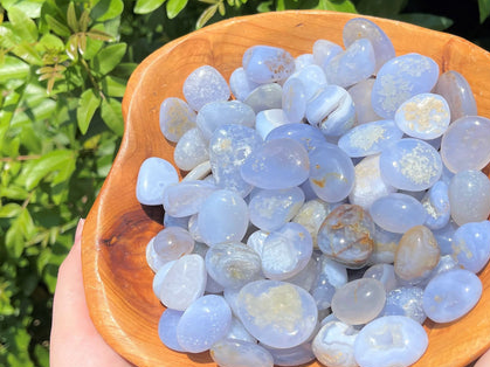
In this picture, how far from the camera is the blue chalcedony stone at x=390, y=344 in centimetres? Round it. 37 centimetres.
